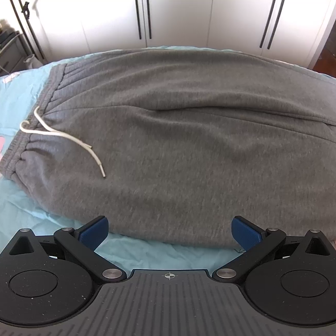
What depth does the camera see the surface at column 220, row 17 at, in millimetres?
887 millimetres
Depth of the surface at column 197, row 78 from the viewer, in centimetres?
38.1 centimetres
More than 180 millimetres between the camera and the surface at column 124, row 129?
yes
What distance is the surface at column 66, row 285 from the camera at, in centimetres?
4.9 centimetres
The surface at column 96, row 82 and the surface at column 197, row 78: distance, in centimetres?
21.7 centimetres
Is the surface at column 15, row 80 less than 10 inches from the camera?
no
